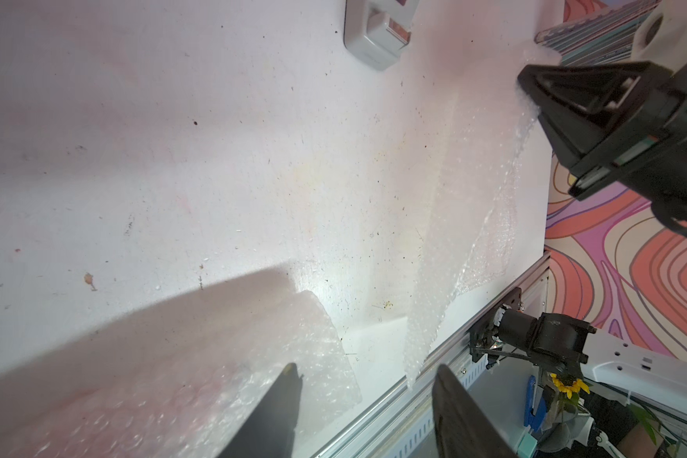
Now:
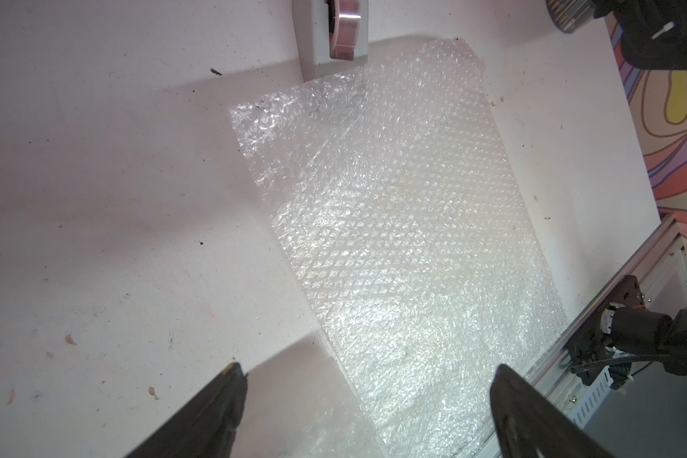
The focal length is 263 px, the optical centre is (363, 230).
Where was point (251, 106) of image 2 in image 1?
out of view
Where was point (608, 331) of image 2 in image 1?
[497, 324]
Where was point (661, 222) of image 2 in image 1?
[542, 255]
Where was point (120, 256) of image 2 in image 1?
[83, 94]
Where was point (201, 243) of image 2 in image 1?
[195, 122]
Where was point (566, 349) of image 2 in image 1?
[468, 332]
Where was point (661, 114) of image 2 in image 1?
[567, 175]
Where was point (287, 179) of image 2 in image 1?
[305, 94]
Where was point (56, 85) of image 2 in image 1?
out of view
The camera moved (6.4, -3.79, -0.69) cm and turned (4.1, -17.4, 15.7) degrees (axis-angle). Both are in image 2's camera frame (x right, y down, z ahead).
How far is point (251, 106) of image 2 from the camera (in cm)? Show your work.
In image 1: out of view, so can't triangulate
Estimated depth ≈ 22.8 cm
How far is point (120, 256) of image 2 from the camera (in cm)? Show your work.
In image 1: (83, 94)
Lens distortion: small, but non-square pixels can throw off triangulation
Estimated depth ≈ 19.0 cm
